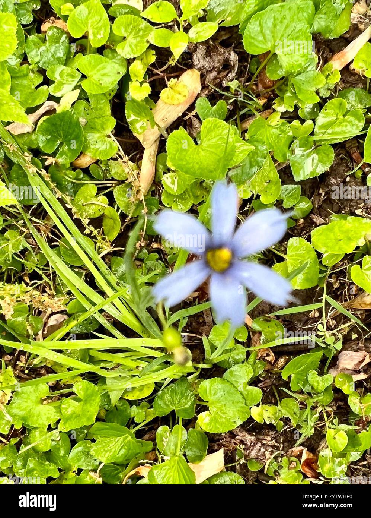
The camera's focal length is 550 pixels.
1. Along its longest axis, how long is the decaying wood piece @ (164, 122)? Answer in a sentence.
It's 5 centimeters long.
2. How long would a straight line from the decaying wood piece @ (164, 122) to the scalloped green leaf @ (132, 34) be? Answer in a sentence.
I'd say 3 centimeters.
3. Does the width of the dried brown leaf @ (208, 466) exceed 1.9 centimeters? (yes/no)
no
